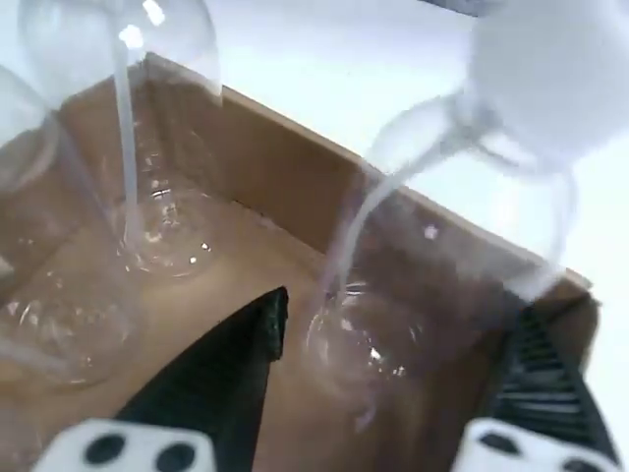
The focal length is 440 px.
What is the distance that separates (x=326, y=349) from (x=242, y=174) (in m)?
0.070

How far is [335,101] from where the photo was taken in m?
0.218

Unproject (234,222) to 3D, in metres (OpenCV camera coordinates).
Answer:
(-0.035, -0.005, 0.173)

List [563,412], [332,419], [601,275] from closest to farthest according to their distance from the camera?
[563,412], [332,419], [601,275]

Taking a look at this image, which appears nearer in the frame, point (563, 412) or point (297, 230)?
point (563, 412)

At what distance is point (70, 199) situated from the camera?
0.169 meters

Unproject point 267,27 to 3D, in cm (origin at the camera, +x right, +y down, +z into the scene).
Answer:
(-3.1, -11.3, 24.0)

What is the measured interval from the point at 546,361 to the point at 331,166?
0.250 feet

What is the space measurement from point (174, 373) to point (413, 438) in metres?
0.084

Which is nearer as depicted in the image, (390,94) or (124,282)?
(124,282)

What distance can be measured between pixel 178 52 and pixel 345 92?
0.275 feet

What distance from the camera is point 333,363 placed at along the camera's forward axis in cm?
15.0

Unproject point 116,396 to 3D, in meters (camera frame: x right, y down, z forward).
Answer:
(-0.063, 0.049, 0.136)

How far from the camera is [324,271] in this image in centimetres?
16.7

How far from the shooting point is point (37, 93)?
0.192m

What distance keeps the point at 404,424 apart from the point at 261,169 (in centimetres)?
9.7

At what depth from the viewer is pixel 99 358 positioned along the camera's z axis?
0.140 meters

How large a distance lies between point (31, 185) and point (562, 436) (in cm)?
18.7

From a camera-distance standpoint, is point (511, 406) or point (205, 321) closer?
point (511, 406)

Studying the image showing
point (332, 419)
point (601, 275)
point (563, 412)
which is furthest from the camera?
point (601, 275)

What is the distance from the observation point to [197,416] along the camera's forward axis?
8.3cm

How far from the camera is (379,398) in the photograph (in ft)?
0.480

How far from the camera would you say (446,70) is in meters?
0.246
